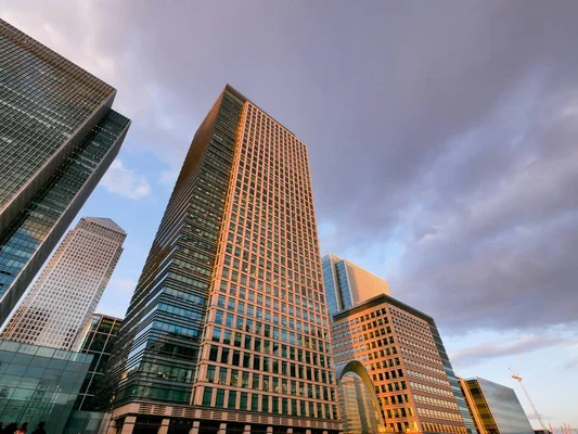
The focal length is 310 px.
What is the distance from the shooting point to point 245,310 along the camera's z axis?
199ft

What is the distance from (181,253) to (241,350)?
22.1 metres

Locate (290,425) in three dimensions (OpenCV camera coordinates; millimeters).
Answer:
(88, 36184, 53423)

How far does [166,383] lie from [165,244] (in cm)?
3382

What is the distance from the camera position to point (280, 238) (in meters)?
79.5

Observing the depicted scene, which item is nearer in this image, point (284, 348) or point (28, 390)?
point (28, 390)

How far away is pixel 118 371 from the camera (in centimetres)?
5557

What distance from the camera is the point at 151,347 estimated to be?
161 feet

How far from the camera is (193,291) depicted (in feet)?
191

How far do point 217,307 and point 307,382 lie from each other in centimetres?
2344

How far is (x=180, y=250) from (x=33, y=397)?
30.4 m

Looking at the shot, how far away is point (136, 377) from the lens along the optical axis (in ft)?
151

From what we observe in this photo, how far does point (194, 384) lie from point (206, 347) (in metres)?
5.62

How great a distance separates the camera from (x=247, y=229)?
72.9 m

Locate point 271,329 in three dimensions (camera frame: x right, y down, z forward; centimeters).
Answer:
(-362, 2274, 6227)

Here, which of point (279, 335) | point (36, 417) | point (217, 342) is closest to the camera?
point (36, 417)

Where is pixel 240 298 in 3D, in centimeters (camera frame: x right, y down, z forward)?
(-984, 1635, 6115)

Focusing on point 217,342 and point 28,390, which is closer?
point 28,390

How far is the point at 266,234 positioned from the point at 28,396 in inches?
1985

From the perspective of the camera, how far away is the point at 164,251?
7033 cm

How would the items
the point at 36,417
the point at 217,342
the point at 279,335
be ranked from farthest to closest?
the point at 279,335 > the point at 217,342 > the point at 36,417

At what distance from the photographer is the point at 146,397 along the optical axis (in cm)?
4431
